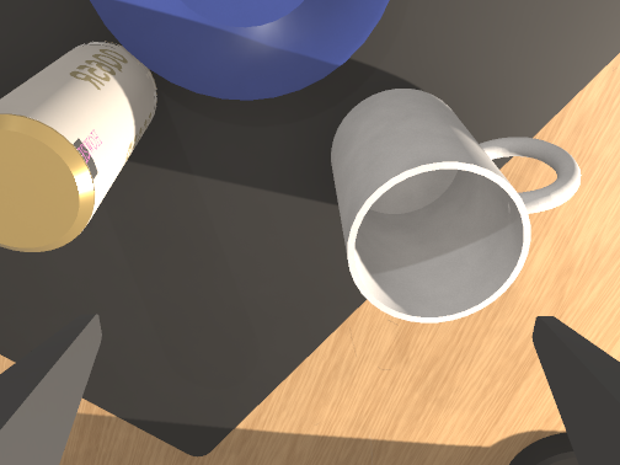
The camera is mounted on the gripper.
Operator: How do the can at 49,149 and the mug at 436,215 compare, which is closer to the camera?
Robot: The can
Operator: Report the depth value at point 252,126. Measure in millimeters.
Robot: 350 mm
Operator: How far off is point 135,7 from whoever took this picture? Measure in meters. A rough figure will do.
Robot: 0.31 m
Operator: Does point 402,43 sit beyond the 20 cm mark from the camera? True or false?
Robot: True
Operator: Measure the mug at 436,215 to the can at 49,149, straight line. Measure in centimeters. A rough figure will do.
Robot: 22 cm
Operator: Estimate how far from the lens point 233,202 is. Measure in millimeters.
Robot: 371 mm
